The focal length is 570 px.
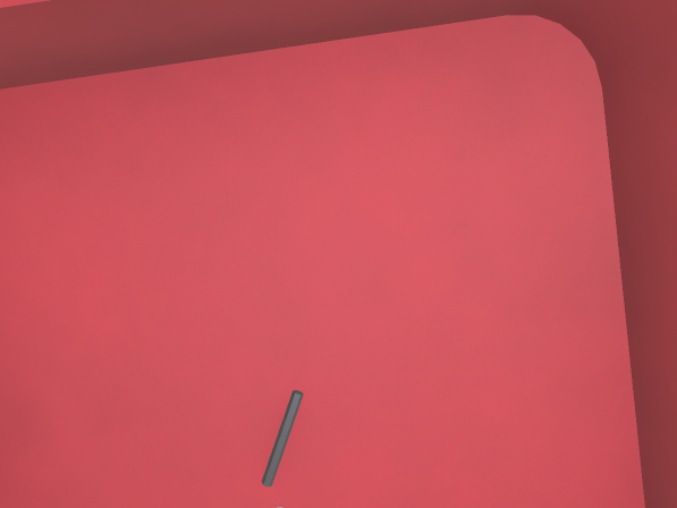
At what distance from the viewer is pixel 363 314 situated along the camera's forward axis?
18.5cm

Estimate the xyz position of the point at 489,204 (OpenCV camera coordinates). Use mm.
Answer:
(48, -16, 183)

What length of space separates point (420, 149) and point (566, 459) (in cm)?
11.3

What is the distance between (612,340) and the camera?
188 millimetres

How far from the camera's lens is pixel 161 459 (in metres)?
0.186

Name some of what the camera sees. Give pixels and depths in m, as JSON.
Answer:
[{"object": "bin", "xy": [319, 244], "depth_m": 0.182}]

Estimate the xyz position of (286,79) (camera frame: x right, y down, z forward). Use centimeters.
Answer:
(-1.7, -5.5, 17.8)

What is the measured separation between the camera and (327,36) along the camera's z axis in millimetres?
173

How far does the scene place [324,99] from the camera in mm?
179

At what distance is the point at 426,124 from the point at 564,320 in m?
0.077

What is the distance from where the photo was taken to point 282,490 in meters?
0.188

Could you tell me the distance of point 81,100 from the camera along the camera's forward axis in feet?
0.579

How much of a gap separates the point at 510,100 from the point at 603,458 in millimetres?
121

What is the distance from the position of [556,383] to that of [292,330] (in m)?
0.088

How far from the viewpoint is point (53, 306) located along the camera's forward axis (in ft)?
0.594
